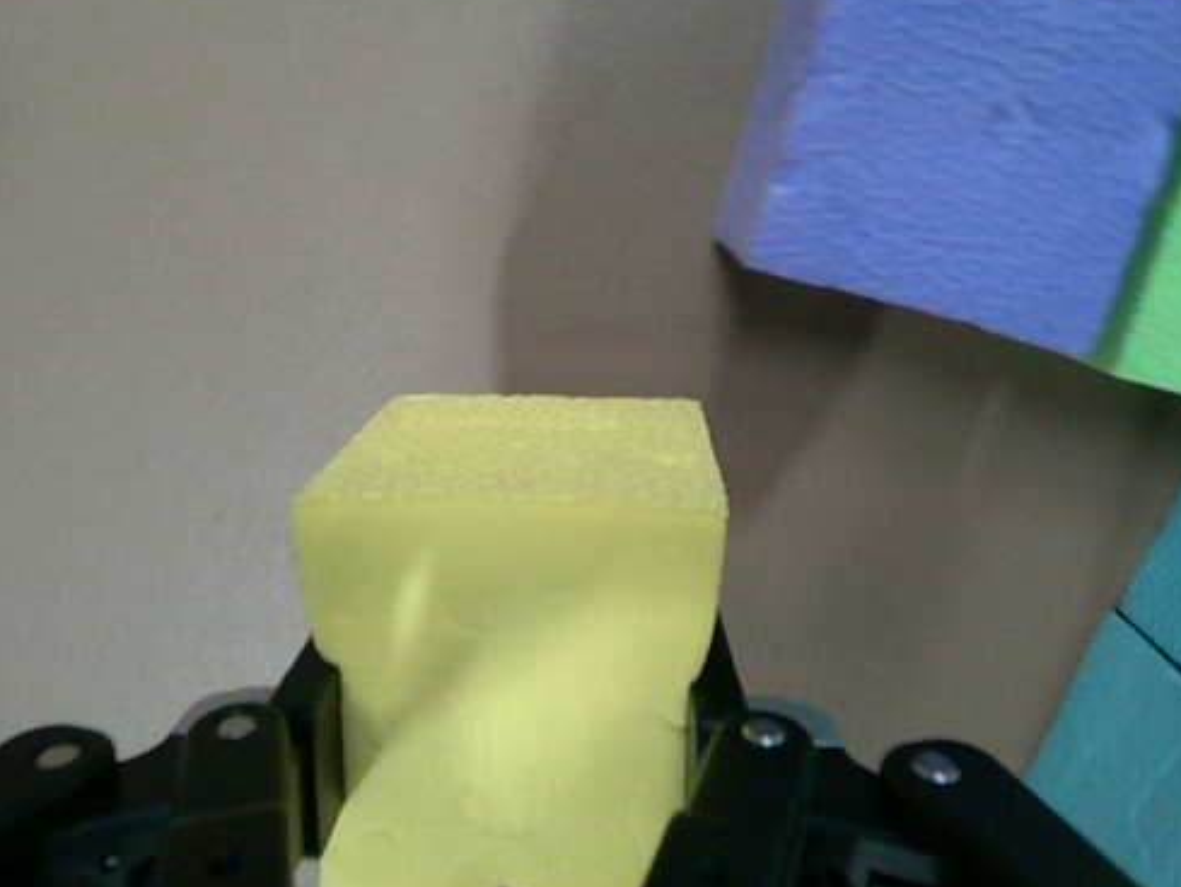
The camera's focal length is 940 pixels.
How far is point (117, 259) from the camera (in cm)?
21.7
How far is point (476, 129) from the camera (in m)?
0.207
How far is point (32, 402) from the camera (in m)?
0.225
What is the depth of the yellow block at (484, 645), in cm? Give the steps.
True size ≈ 5.3 cm
Endpoints: (317, 645), (706, 645)
Size in the image = 706 − 317 = 389 px
Distance from the camera = focal length × true size / size in the image = 940 × 5.3 / 389 = 12.8 cm
